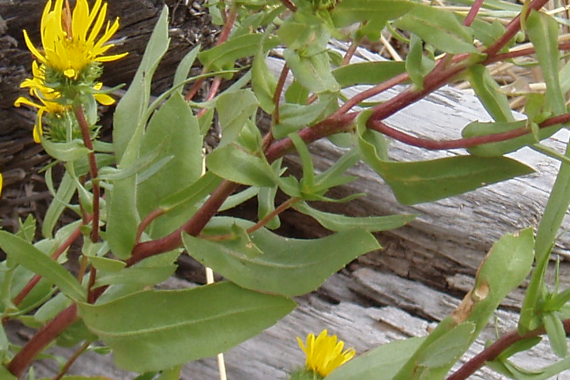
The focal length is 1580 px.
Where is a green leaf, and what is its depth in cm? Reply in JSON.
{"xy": [182, 323], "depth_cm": 53.3}
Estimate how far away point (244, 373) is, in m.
0.775
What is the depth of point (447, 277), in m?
0.763
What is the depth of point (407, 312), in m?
0.759
